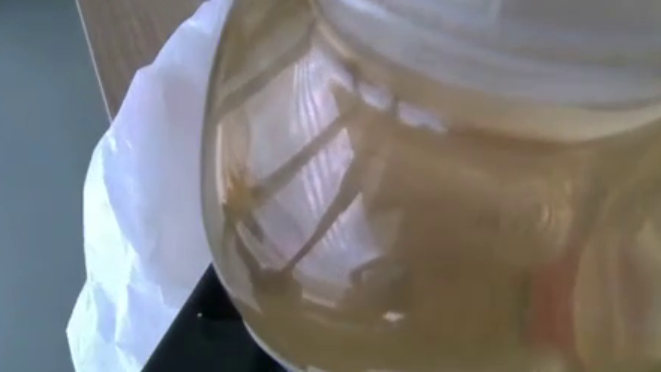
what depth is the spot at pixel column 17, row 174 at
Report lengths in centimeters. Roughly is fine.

about 109cm

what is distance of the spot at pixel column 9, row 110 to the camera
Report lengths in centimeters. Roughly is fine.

about 118cm

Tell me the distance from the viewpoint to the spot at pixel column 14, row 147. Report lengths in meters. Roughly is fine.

about 1.12m

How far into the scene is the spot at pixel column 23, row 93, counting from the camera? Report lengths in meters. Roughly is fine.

about 1.21m

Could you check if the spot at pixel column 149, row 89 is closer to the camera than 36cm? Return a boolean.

true

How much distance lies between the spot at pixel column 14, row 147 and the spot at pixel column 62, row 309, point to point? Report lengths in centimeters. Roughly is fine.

about 41cm

